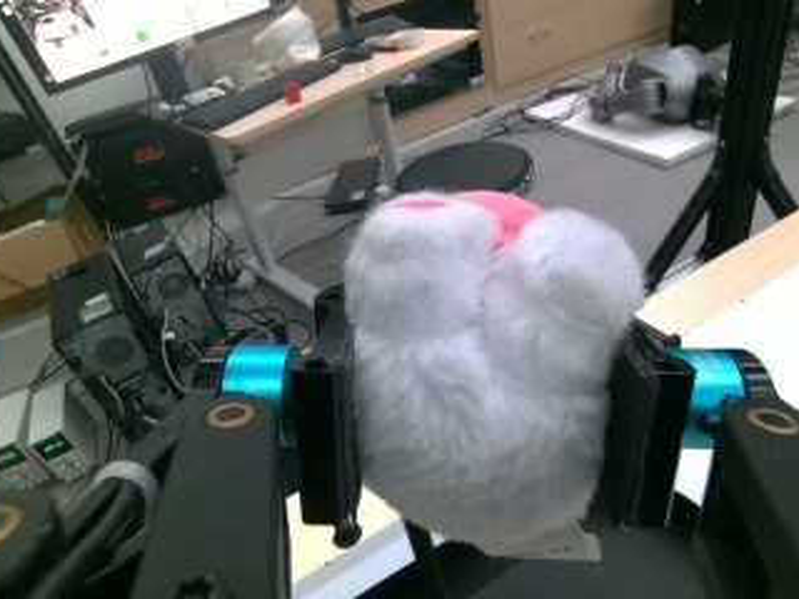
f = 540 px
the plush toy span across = 0.04 m
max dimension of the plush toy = 0.06 m
